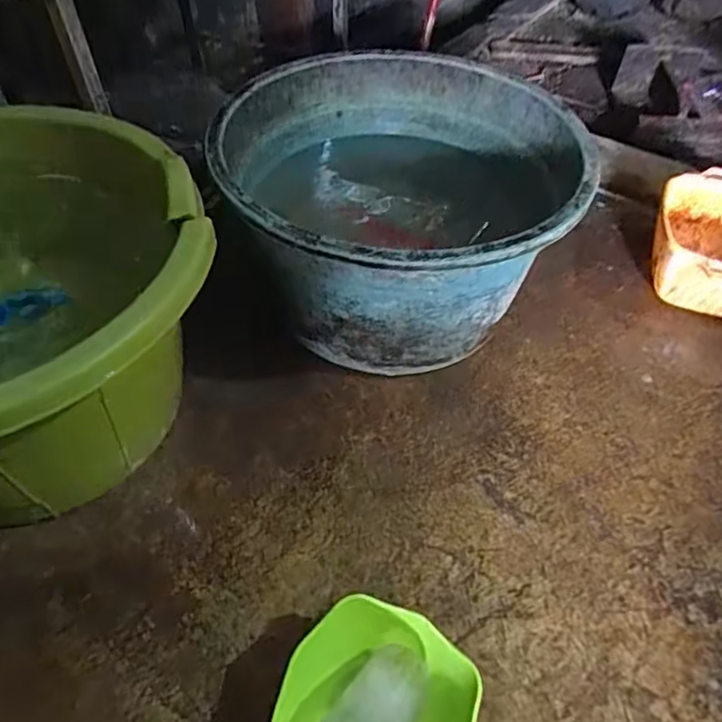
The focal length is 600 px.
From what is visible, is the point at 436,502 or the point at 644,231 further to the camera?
the point at 644,231

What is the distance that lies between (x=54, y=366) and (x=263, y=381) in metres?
0.398

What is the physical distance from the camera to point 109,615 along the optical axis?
2.090 ft

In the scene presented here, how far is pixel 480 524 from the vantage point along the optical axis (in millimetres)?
716

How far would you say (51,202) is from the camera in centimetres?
73.0

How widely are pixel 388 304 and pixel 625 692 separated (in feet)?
1.566

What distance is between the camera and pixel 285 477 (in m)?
0.747

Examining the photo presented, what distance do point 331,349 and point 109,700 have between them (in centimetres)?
46.8

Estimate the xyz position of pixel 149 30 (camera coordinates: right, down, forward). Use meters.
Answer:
(-0.400, -0.625, 1.131)

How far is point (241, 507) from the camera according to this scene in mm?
723

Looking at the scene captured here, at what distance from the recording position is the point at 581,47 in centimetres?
158.0

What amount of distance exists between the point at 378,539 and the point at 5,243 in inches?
22.13

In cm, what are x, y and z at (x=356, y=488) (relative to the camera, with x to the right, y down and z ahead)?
(-0.5, 15.8, 74.1)

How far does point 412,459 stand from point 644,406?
1.118ft

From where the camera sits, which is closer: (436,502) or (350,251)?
(350,251)

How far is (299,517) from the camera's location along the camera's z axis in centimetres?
71.7

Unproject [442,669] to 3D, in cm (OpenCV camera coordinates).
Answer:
(7.6, 28.9, 55.9)

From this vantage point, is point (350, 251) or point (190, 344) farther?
point (190, 344)

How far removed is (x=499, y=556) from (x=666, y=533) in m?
0.208

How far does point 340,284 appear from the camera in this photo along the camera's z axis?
0.687m

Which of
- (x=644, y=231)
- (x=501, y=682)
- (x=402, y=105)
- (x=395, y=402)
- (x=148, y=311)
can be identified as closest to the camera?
(x=148, y=311)

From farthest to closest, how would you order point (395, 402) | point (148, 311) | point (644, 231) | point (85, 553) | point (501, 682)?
point (644, 231) > point (395, 402) > point (85, 553) > point (501, 682) > point (148, 311)

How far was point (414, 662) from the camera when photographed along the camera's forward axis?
1.842ft
